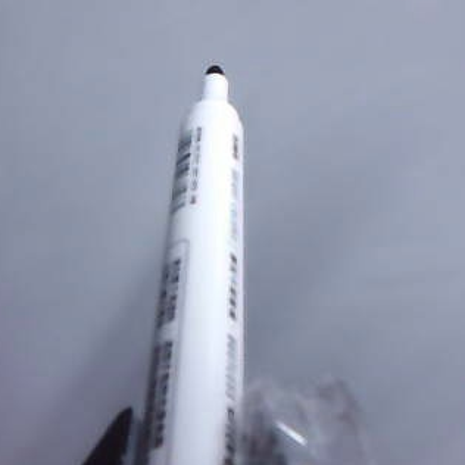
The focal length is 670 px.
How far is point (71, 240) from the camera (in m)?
0.312
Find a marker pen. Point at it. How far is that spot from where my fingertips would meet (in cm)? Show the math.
Where the fingertips would meet: at (194, 423), depth ~ 9.6 cm
Marker pen: at (196, 297), depth ~ 10.1 cm
Ahead = object depth - fingertip depth = 10.1 - 9.6 = 0.5 cm
Right of the fingertips ~ 0.0 cm
Down from the fingertips ~ -1.7 cm
Straight-line distance = sqrt(ahead**2 + right**2 + down**2) = sqrt(0.5**2 + 0.0**2 + (-1.7)**2) = 1.8 cm
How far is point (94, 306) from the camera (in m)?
0.325
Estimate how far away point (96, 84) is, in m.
0.277
